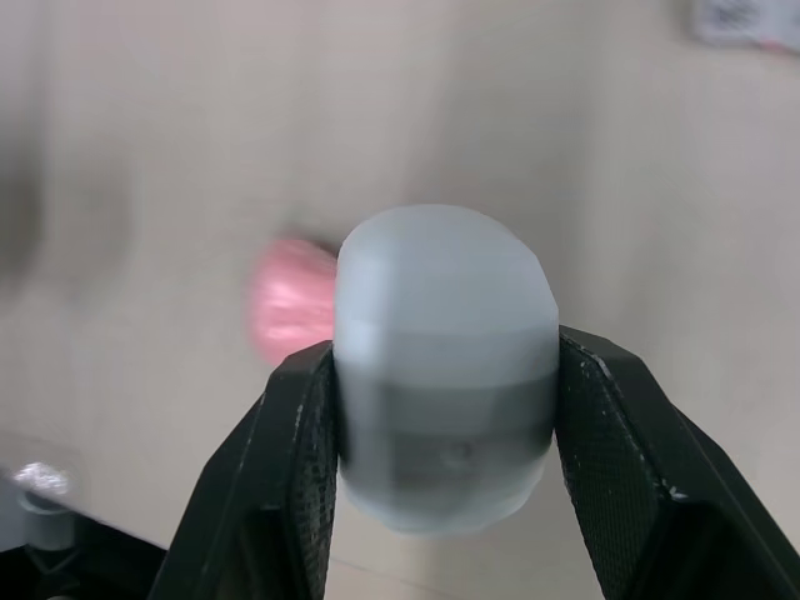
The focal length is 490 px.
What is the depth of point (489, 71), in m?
0.15
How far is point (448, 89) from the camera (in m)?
0.16
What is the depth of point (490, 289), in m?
0.08
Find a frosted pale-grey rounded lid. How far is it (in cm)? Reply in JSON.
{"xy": [444, 376], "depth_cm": 7.7}
